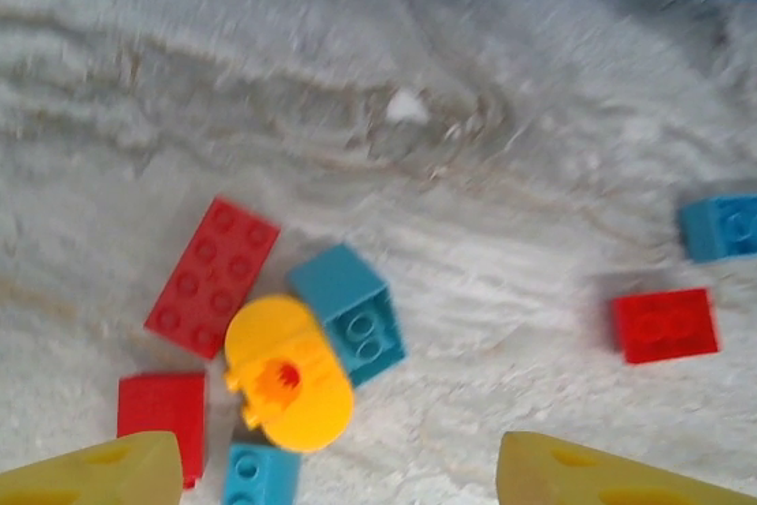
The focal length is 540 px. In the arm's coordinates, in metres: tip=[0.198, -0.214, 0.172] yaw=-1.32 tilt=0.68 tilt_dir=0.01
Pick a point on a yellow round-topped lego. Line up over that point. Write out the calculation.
Yellow round-topped lego: at (284, 365)
Where the gripper would land: (280, 414)
Error right in the picture ≈ 0.001 m
Error up in the picture ≈ 0.019 m
Picture right, in the arm's axes = (cos(yaw), sin(yaw)) = (cos(-1.32), sin(-1.32)) = (0.248, -0.969)
Picture up, in the arm's axes = (-sin(yaw), cos(yaw)) = (0.969, 0.248)
Move = error right × picture right + error up × picture up = 0.001 × (0.248, -0.969) + 0.019 × (0.969, 0.248) = (0.019, 0.004) m
Target = tip + move = (0.198, -0.214) + (0.019, 0.004) = (0.217, -0.210) m
Length of the move = √(0.019² + 0.004²) = 0.019 m
Already lined up (within 0.02 m)? 0.019 < 0.02, so yes
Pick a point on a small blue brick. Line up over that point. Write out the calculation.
Small blue brick: at (344, 292)
Where the gripper would land: (280, 414)
Error right in the picture ≈ 0.025 m
Error up in the picture ≈ 0.048 m
Picture right, in the arm's axes = (cos(yaw), sin(yaw)) = (cos(-1.32), sin(-1.32)) = (0.248, -0.969)
Picture up, in the arm's axes = (-sin(yaw), cos(yaw)) = (0.969, 0.248)
Move = error right × picture right + error up × picture up = 0.025 × (0.248, -0.969) + 0.048 × (0.969, 0.248) = (0.053, -0.012) m
Target = tip + move = (0.198, -0.214) + (0.053, -0.012) = (0.251, -0.226) m
Length of the move = √(0.053² + (-0.012)²) = 0.054 m
Already lined up (within 0.02 m)? 0.054 ≥ 0.02, so no
